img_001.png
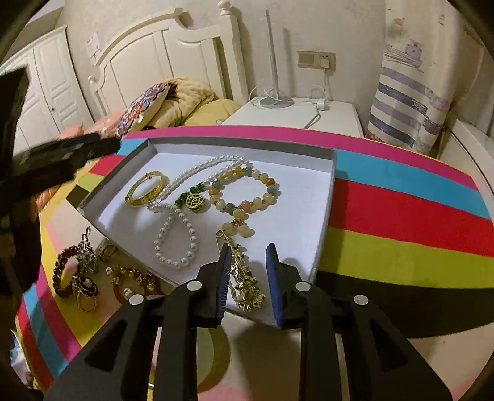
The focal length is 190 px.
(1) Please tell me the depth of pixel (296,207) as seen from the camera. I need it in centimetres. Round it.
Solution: 17 centimeters
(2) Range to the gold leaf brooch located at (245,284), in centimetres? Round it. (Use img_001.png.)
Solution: 12 centimeters
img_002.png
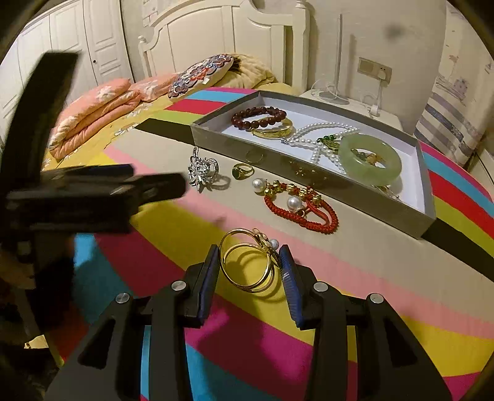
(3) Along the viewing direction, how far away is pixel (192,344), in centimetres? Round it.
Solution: 10 centimeters
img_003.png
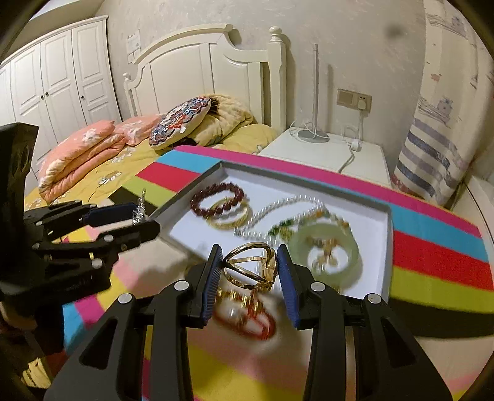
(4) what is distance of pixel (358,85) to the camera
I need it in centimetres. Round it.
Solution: 65 centimeters
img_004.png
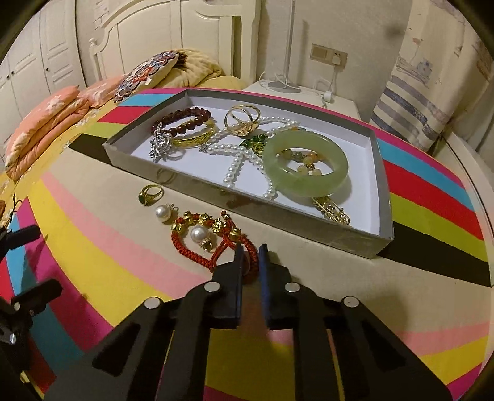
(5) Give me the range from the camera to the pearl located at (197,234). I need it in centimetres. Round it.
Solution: 13 centimeters
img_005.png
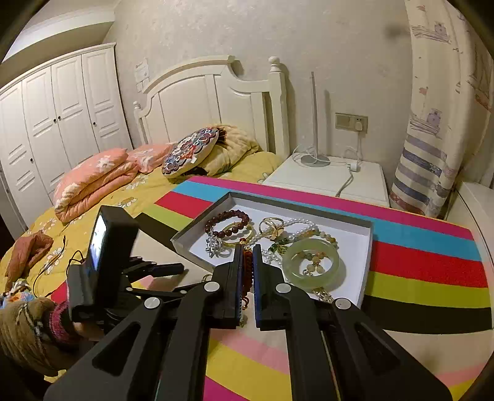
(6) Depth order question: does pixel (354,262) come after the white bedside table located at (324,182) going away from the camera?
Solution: nope
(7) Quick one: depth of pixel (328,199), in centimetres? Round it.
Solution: 38 centimeters
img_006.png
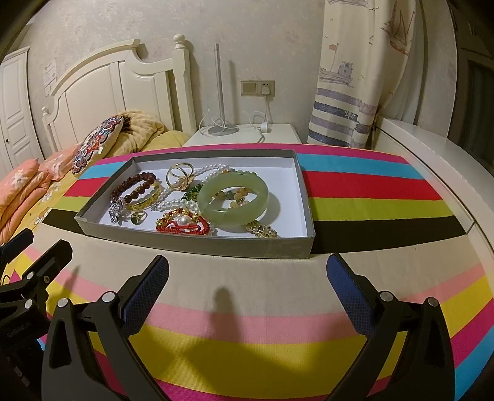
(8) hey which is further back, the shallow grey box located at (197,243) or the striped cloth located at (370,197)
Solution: the striped cloth
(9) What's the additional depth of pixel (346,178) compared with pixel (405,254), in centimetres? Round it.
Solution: 12 centimeters
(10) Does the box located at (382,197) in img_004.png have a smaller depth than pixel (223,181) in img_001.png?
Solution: yep
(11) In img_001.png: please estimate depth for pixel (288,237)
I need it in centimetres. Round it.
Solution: 15 centimeters
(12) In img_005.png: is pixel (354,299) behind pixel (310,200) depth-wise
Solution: nope
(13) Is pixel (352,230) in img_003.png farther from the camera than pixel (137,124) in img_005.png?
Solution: nope
